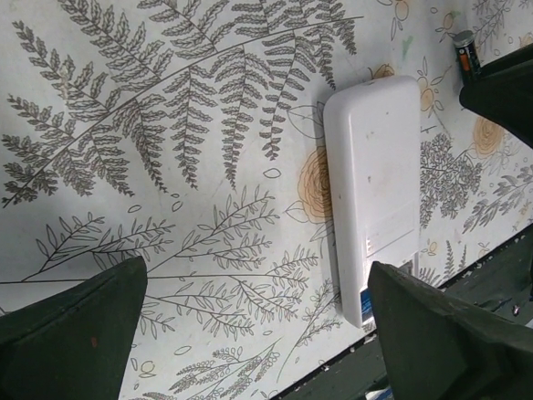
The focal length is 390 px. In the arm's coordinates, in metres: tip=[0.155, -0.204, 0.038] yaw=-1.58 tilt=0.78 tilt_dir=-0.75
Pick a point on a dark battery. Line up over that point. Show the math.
Dark battery: pixel (467, 50)
Spot straight below the gripper: (220, 247)
Gap right in the image ~ 0.154 m
Gap up in the image ~ 0.087 m
Image right, in the arm's axes = (cos(yaw), sin(yaw)) = (cos(-1.58), sin(-1.58)) = (-0.009, -1.000)
Image up, in the arm's axes = (-sin(yaw), cos(yaw)) = (1.000, -0.009)
Move = gap right * image right + gap up * image up = 0.154 * (-0.009, -1.000) + 0.087 * (1.000, -0.009) = (0.086, -0.155) m
New position = tip + move = (0.155, -0.204) + (0.086, -0.155) = (0.241, -0.359) m
Length of the move = sqrt(0.086**2 + (-0.155)**2) = 0.177 m
Lined up already (within 0.02 m)? 0.177 >= 0.02, so no
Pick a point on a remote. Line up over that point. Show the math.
Remote: pixel (372, 183)
Spot straight below the gripper: (220, 247)
Gap right in the image ~ 0.073 m
Gap up in the image ~ 0.024 m
Image right, in the arm's axes = (cos(yaw), sin(yaw)) = (cos(-1.58), sin(-1.58)) = (-0.009, -1.000)
Image up, in the arm's axes = (-sin(yaw), cos(yaw)) = (1.000, -0.009)
Move = gap right * image right + gap up * image up = 0.073 * (-0.009, -1.000) + 0.024 * (1.000, -0.009) = (0.023, -0.073) m
New position = tip + move = (0.155, -0.204) + (0.023, -0.073) = (0.178, -0.277) m
Length of the move = sqrt(0.023**2 + (-0.073)**2) = 0.077 m
Lined up already (within 0.02 m)? 0.077 >= 0.02, so no
